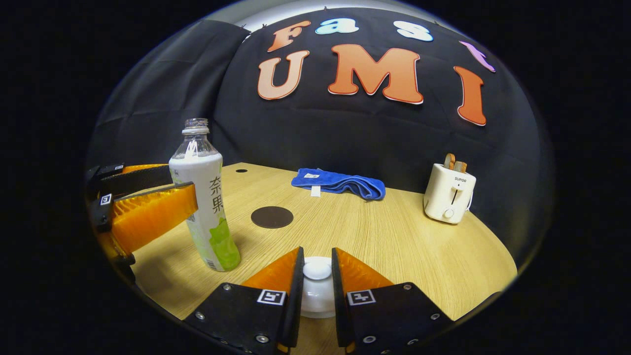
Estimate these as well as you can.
Question: Which is closer to where the photo was taken from, the white ceramic lid knob at (317,269) or the spot at (358,184)?
Answer: The white ceramic lid knob at (317,269) is nearer.

Question: How far back from the lens is the spot at (279,199)? Round it.
Answer: Depth: 16 inches.

Question: Distance from camera: which is greater, the spot at (436,243) or the spot at (441,160)?
Answer: It would be the spot at (441,160).

